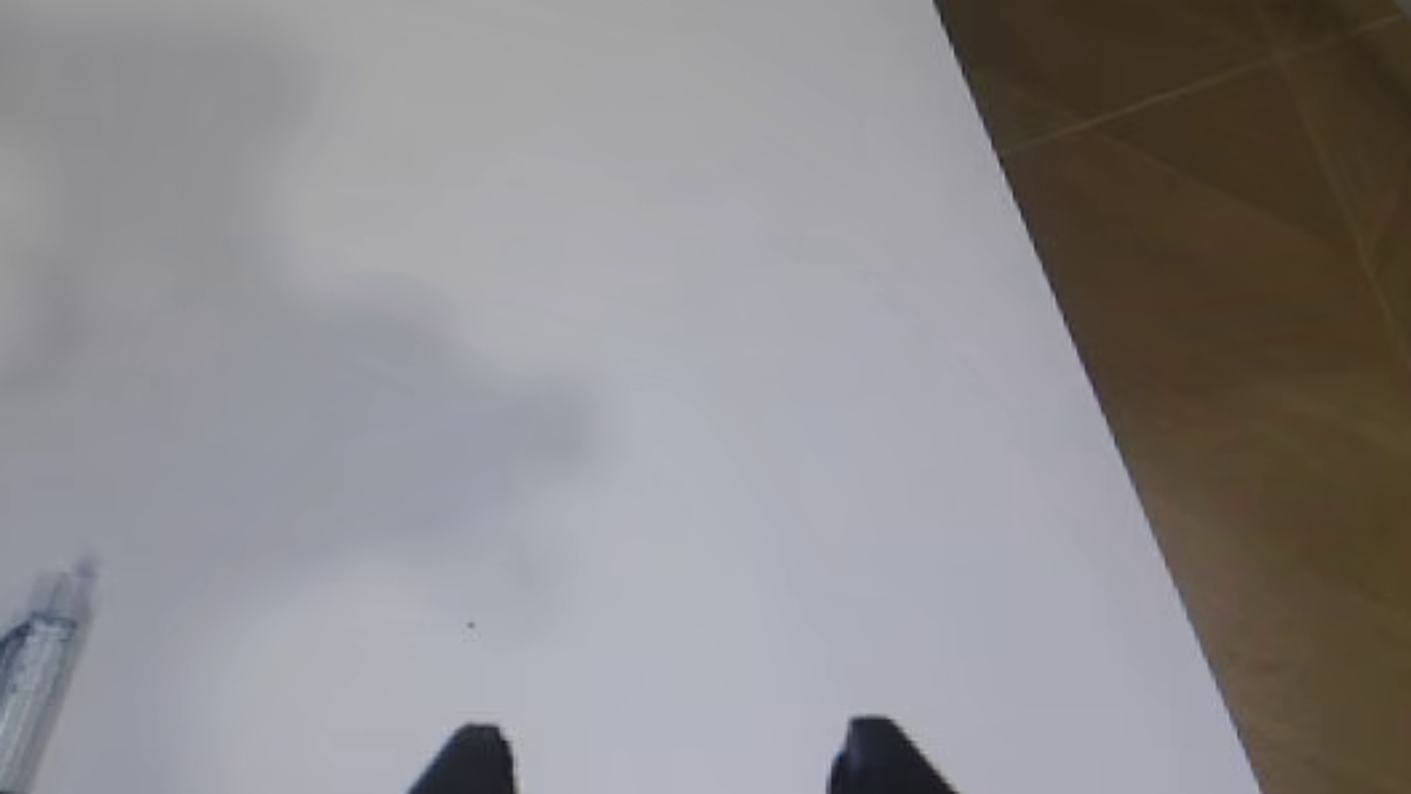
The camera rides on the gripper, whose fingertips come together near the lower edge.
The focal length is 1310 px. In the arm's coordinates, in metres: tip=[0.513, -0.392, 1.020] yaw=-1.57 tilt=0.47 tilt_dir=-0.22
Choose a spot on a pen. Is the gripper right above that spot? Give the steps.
Pen: pixel (36, 653)
Spot straight below the gripper: (557, 610)
Error right in the image: about -0.127 m
Error up in the image: about -0.008 m
Image right, in the arm's axes = (cos(yaw), sin(yaw)) = (cos(-1.57), sin(-1.57)) = (0.001, -1.000)
Image up, in the arm's axes = (-sin(yaw), cos(yaw)) = (1.000, 0.001)
Move = error right * image right + error up * image up = -0.127 * (0.001, -1.000) + (-0.008) * (1.000, 0.001) = (-0.008, 0.127) m
Goal = tip + move = (0.513, -0.392) + (-0.008, 0.127) = (0.505, -0.265) m
Length of the move = sqrt((-0.008)^2 + 0.127^2) = 0.127 m
Lined up (within 0.02 m)? 0.127 >= 0.02, so no
